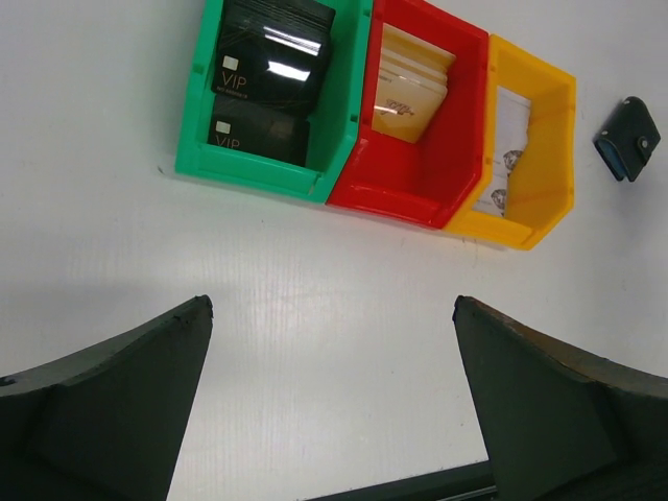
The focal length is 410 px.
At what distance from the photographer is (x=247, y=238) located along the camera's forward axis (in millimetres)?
341

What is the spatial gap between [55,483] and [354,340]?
12.38 inches

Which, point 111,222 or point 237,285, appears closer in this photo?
point 111,222

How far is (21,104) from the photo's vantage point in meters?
0.282

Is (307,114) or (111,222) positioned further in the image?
(307,114)

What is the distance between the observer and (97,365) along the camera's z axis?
84mm

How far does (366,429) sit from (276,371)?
10.5 centimetres

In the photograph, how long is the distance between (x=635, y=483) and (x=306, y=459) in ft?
1.069

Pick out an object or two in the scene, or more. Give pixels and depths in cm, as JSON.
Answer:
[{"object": "yellow plastic bin", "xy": [511, 224], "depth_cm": 40.7}, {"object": "red plastic bin", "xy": [391, 204], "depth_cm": 35.5}, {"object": "green plastic bin", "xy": [251, 172], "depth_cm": 30.8}]

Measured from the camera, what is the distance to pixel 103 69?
30.5cm

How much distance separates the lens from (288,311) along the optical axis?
35.1 centimetres

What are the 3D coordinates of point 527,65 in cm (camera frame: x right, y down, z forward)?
(18.3, -18.3, 38.7)

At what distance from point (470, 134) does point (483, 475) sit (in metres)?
0.349

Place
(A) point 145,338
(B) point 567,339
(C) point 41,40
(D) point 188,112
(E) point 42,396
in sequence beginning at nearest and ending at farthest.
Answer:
(E) point 42,396
(A) point 145,338
(D) point 188,112
(C) point 41,40
(B) point 567,339

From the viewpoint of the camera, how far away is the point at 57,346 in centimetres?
28.0

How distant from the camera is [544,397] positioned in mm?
86

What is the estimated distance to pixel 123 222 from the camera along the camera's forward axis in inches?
11.92

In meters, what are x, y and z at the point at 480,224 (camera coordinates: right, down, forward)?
(0.139, -0.031, 0.395)
